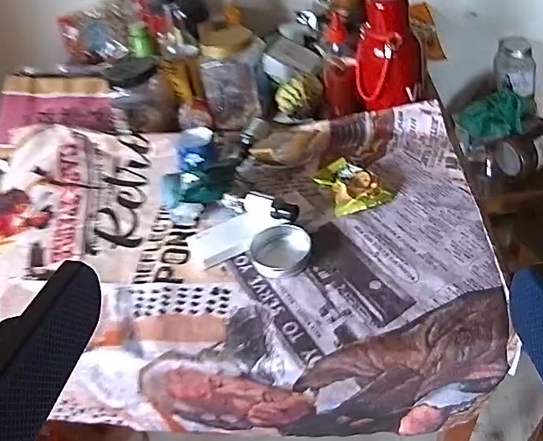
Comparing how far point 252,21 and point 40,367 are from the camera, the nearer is point 40,367.
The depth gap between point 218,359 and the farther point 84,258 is 148 mm.
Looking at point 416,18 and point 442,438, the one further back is point 416,18.
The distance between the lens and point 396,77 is 677 mm.
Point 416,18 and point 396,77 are 332 mm apart.
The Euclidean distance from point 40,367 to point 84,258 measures 575 mm.
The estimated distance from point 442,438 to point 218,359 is 413 mm.
